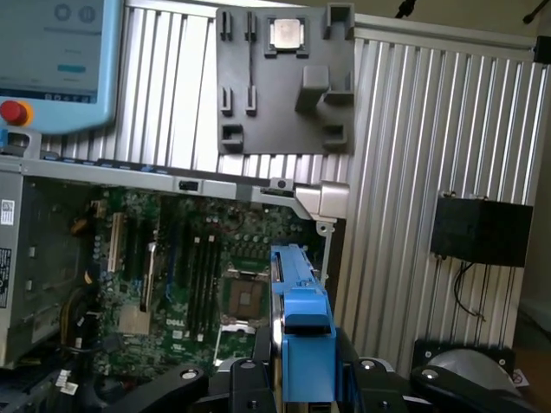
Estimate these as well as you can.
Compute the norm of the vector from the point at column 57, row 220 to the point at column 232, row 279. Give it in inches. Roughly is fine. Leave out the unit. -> 10
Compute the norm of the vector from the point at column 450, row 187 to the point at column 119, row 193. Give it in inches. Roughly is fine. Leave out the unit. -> 20
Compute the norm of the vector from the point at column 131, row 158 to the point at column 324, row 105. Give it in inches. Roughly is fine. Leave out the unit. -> 12
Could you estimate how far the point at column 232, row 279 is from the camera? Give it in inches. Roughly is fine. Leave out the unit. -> 20
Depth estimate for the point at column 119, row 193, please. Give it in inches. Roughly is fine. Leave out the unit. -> 20
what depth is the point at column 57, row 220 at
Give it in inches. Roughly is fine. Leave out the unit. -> 17
